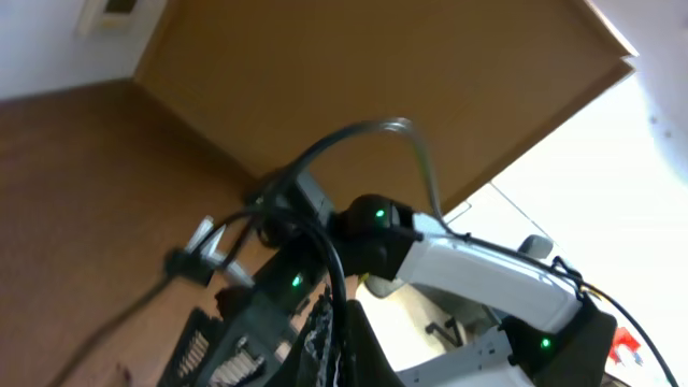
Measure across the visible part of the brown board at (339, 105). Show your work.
Real size ≈ 99.3 cm
Endpoints: (168, 105), (583, 105)
Size in the image = 583 - 168 = 415 px
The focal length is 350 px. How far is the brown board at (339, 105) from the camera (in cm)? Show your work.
Distance = focal length · real size / size in the image = 350 · 99.3 / 415 = 83.7 cm
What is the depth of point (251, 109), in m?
0.880
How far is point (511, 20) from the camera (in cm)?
70.0
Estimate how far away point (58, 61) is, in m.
0.647
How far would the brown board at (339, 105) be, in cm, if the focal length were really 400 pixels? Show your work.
Distance = focal length · real size / size in the image = 400 · 99.3 / 415 = 95.7 cm
